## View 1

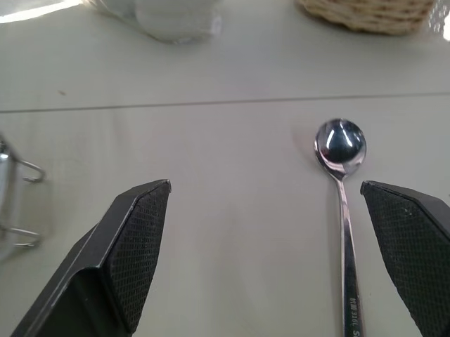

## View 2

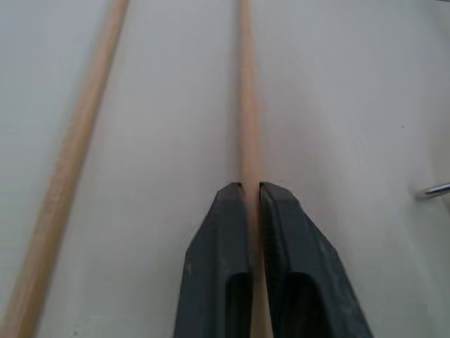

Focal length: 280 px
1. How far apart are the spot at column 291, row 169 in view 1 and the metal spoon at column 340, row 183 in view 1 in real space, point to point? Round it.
Straight line: 4 cm.
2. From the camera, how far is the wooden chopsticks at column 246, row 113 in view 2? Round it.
Maybe 11 cm.
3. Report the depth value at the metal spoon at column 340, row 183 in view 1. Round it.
21 cm or so.
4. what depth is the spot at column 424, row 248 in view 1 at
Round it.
Roughly 7 cm from the viewpoint.
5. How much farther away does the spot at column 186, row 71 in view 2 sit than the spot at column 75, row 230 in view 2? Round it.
Something like 3 cm.
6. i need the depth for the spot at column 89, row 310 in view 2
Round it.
Somewhere near 8 cm.
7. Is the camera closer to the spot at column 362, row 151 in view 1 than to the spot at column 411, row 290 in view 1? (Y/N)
N
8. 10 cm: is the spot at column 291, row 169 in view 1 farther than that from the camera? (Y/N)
Y
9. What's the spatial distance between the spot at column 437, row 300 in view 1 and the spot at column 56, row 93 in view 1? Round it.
It's about 29 cm.
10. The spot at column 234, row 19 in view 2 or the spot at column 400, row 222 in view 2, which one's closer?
Going with the spot at column 400, row 222 in view 2.
